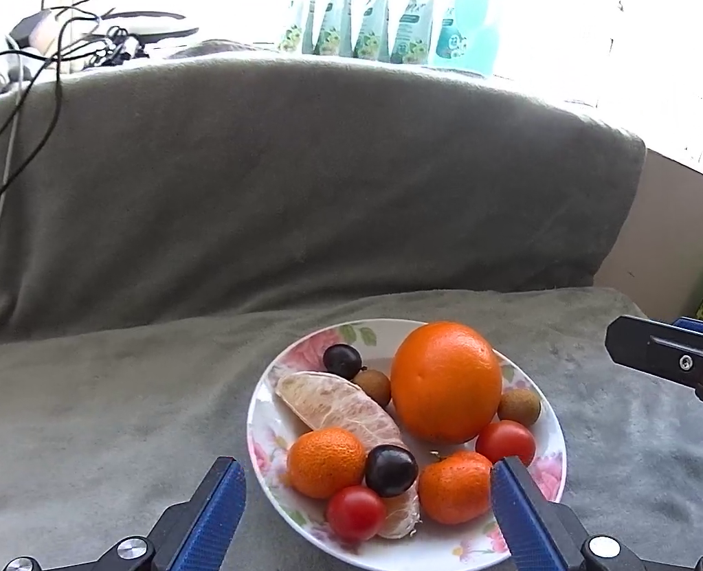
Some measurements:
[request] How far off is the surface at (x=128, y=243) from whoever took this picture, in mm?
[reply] 302
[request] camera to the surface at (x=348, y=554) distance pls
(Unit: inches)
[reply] 5.9
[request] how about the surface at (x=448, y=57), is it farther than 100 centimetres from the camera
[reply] no
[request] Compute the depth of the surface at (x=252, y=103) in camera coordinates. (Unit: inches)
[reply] 11.0
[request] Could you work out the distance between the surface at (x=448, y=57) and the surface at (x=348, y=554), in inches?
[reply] 27.9
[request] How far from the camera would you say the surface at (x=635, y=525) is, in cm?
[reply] 18.5
